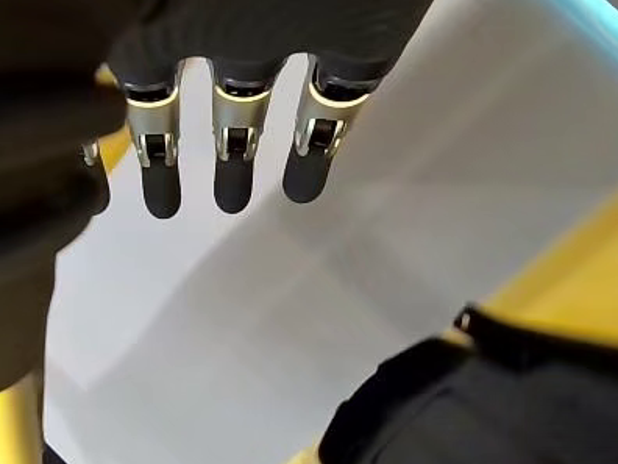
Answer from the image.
Pixel x=150, y=50 has a depth from the camera of 0.088 m.
Pixel x=106, y=355 and pixel x=58, y=194 differ in depth, and the closer of them is pixel x=58, y=194.
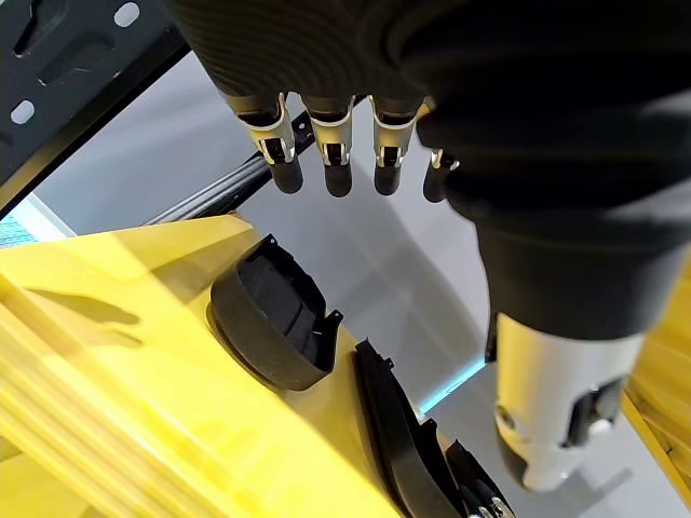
Pixel x=606, y=312 has a depth from the camera of 0.062 m.
Pixel x=300, y=472 and pixel x=340, y=119 differ in depth, and the closer of them is pixel x=340, y=119.
